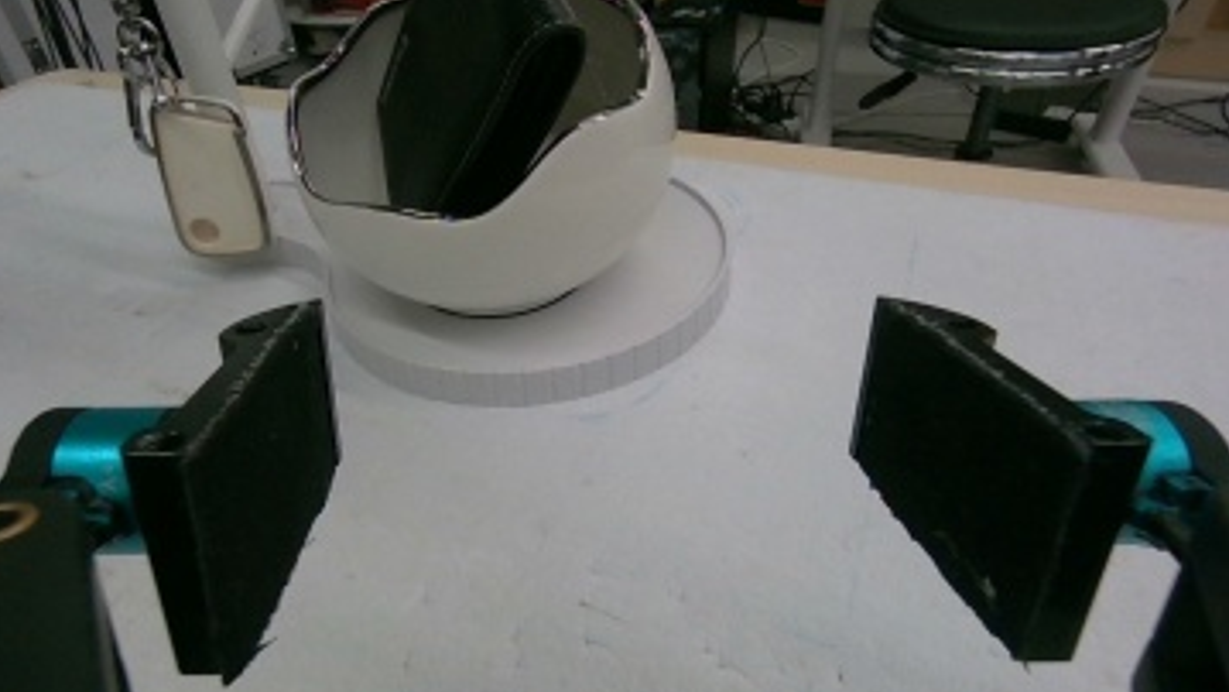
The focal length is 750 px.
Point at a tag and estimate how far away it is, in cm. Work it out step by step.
Pixel: (203, 149)
Edges: (189, 96), (228, 253)
Apparent size = √((228 − 189)² + (253 − 96)²) = 162 px
True size ≈ 6.4 cm
Depth = focal length × true size ÷ apparent size = 750 × 6.4 ÷ 162 = 29.6 cm
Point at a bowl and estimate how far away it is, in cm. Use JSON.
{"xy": [494, 262], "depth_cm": 22.7}
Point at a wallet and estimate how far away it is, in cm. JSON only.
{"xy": [484, 66], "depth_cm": 20.1}
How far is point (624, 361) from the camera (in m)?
0.254
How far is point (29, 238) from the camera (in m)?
0.389
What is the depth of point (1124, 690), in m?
0.162
